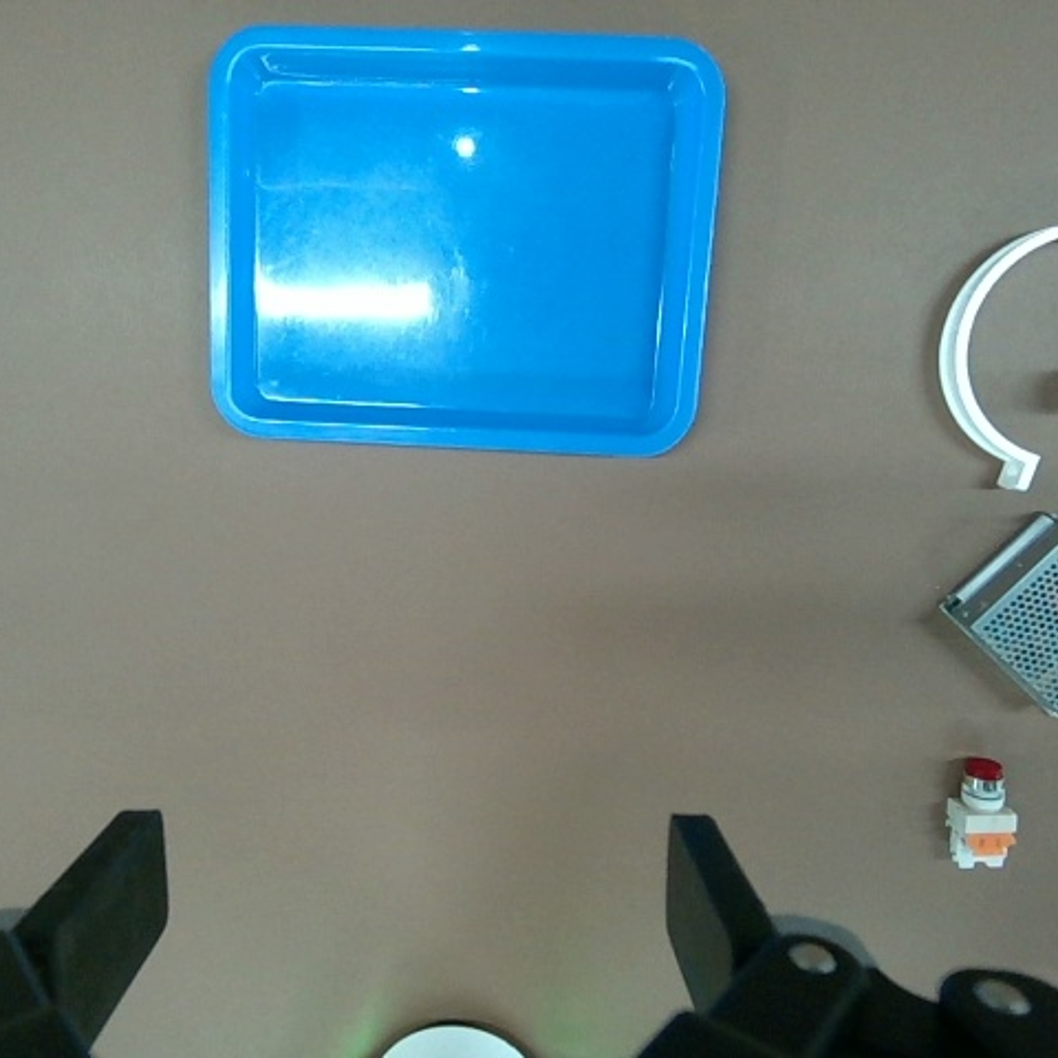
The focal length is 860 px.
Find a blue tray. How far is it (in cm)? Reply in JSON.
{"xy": [459, 221], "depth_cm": 58.9}
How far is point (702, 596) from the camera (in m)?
0.635
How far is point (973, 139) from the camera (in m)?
0.566
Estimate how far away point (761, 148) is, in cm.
57.2
